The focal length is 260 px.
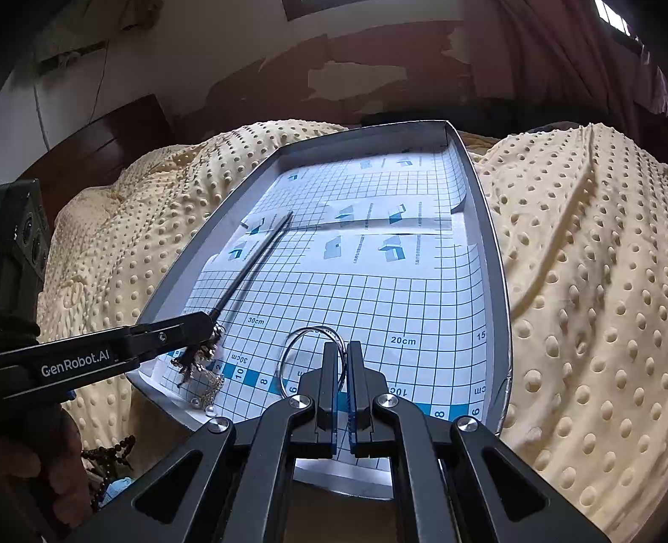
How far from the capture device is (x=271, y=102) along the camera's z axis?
3.074 feet

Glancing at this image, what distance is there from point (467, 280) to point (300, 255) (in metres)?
0.127

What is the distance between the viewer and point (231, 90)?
0.931 m

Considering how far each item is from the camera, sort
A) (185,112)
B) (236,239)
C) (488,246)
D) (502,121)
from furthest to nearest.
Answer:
(185,112), (502,121), (236,239), (488,246)

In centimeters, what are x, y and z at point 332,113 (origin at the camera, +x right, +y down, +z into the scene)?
(-0.6, -63.4, 91.0)

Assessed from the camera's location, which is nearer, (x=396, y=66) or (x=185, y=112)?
(x=396, y=66)

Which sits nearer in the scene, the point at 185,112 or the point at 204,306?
the point at 204,306

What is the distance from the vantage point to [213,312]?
0.169m

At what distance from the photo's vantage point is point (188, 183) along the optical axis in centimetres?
33.6

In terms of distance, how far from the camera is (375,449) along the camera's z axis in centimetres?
6.2

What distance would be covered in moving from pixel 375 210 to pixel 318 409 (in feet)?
0.601

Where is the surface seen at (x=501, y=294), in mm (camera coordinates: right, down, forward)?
(78, 10, 103)

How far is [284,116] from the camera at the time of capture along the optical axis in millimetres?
976

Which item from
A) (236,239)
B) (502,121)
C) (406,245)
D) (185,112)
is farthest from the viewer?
(185,112)

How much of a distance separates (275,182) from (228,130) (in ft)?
3.458

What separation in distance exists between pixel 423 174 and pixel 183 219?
0.295 m

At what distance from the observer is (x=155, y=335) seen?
0.109m

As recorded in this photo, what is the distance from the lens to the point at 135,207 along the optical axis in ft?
1.293

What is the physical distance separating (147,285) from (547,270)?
1.195 ft

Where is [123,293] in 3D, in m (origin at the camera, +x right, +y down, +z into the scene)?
(-0.238, 0.022, 0.224)

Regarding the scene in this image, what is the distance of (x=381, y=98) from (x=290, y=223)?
840mm

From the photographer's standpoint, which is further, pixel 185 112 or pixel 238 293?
pixel 185 112

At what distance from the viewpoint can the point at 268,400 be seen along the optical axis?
131 millimetres
